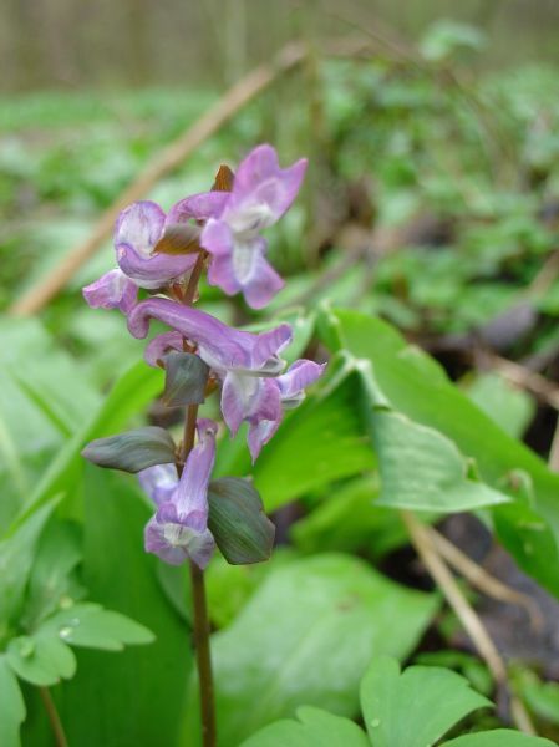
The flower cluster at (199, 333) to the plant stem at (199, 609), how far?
Around 4.2 cm.
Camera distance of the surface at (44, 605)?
Around 18.4 cm.
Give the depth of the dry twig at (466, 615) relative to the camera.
Around 24.5 cm.
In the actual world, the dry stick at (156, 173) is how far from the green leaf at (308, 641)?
Around 21.8 cm.
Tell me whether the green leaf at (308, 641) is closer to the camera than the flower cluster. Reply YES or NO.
NO.
